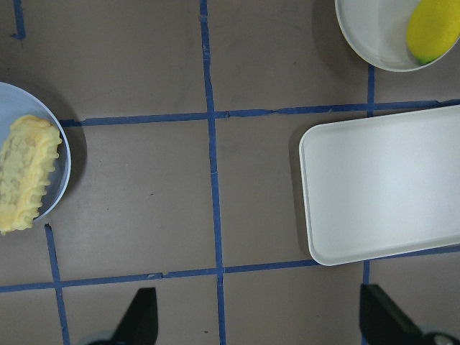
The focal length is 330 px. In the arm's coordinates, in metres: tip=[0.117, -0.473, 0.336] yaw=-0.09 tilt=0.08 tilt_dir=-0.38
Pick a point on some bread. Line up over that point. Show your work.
Bread: pixel (25, 173)
Spot straight below the gripper: (223, 186)
Gap right in the picture ≈ -0.253 m
Gap up in the picture ≈ 0.032 m
Picture right, in the arm's axes = (cos(yaw), sin(yaw)) = (cos(-0.09), sin(-0.09)) = (0.996, -0.090)
Picture up, in the arm's axes = (-sin(yaw), cos(yaw)) = (0.090, 0.996)
Move = gap right · picture right + gap up · picture up = -0.253 · (0.996, -0.090) + 0.032 · (0.090, 0.996) = (-0.249, 0.055) m
Target = tip + move = (0.117, -0.473) + (-0.249, 0.055) = (-0.132, -0.418) m
Length of the move = √((-0.249)² + 0.055²) = 0.255 m
Lined up to begin with (within 0.02 m)? 0.255 ≥ 0.02, so no
